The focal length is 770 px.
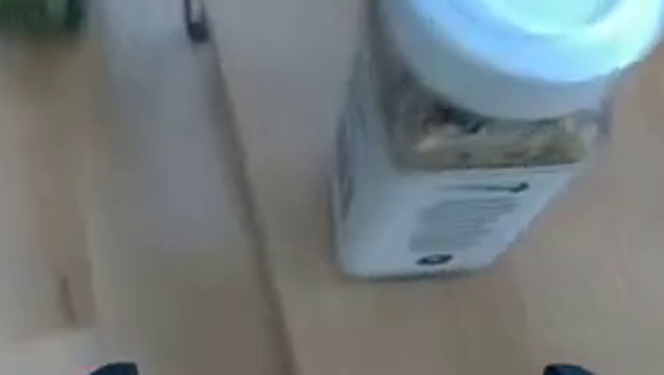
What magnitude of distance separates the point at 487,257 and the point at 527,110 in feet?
0.262

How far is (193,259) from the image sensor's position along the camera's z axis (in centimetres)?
25.6

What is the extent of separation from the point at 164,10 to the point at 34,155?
2.97 inches

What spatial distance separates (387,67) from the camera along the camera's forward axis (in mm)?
145

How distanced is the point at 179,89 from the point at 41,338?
0.102 m

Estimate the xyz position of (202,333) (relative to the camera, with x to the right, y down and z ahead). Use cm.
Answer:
(-4.2, 4.8, 24.7)

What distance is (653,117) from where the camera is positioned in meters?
0.250

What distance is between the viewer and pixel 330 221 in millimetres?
221

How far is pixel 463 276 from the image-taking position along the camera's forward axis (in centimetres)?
22.0

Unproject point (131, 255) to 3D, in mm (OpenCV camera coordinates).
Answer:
(-68, 23, 254)

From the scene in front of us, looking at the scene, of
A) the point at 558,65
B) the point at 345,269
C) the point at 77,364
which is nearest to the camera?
the point at 558,65

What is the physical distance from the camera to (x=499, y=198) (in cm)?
16.4

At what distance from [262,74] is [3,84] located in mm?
104

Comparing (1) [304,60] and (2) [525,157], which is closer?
(2) [525,157]

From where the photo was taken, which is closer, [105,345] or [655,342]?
[655,342]

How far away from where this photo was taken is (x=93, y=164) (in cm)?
26.6

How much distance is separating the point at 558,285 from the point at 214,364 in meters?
0.108

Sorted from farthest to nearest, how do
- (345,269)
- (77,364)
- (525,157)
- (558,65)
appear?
(77,364)
(345,269)
(525,157)
(558,65)

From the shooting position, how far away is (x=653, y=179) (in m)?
0.241

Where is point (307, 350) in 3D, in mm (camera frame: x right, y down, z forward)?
(-7, 44, 206)

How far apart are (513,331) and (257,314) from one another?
83 millimetres

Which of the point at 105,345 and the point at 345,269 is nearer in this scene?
the point at 345,269

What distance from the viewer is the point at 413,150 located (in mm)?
147
